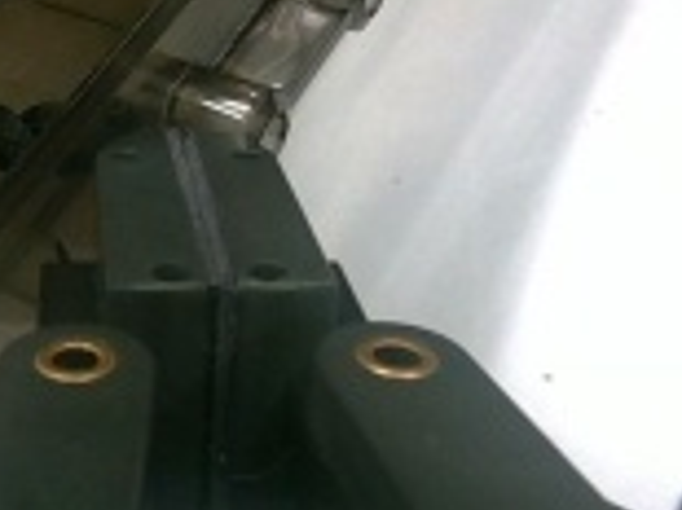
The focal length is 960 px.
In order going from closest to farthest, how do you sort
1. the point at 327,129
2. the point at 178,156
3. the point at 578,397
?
the point at 178,156
the point at 578,397
the point at 327,129

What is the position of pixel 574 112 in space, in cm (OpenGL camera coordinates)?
(3.8, 2.5, -17.7)

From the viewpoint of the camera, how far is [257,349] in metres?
0.08

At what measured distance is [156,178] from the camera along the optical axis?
9.2 centimetres

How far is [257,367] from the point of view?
0.08 m

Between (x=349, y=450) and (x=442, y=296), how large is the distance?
9.0 centimetres

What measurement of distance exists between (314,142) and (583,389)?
6.0 centimetres

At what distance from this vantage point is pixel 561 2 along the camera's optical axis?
19.3cm

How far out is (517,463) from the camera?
6.6 cm

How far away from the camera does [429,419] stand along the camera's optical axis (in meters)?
0.07

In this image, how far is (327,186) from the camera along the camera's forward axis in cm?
16.7

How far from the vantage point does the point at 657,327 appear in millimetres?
153

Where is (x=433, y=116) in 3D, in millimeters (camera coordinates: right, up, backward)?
(15, 25, -176)

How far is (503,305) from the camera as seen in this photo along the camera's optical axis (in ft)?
0.51

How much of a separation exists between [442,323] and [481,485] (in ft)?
0.29

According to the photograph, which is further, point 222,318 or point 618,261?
point 618,261

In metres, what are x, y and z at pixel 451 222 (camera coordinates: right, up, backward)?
(0.017, 0.005, -0.164)

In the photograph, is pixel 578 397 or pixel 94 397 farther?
pixel 578 397

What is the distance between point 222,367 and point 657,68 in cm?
12.9

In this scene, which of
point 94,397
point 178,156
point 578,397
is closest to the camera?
point 94,397

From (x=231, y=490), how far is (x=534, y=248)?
0.09m

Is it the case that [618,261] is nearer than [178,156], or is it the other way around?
[178,156]

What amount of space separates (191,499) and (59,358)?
1.9 centimetres
